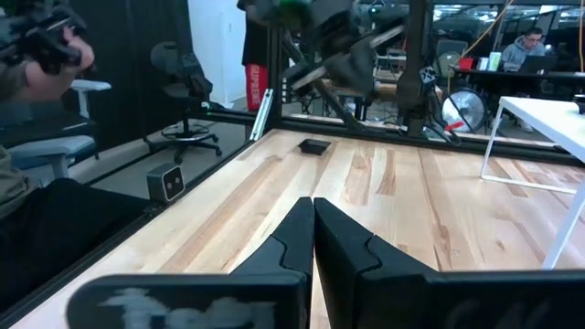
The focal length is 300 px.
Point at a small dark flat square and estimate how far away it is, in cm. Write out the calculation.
Position in the image: (313, 145)
Opposite edges: (299, 145), (326, 148)
Size in pixels = sqrt((326 - 299)^2 + (148 - 145)^2) = 27 px
Real size ≈ 6.3 cm
Distance = focal length * real size / size in pixels = 300 * 6.3 / 27 = 70.0 cm
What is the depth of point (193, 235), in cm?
37.1
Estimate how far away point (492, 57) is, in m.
3.49
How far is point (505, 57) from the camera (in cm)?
345.6
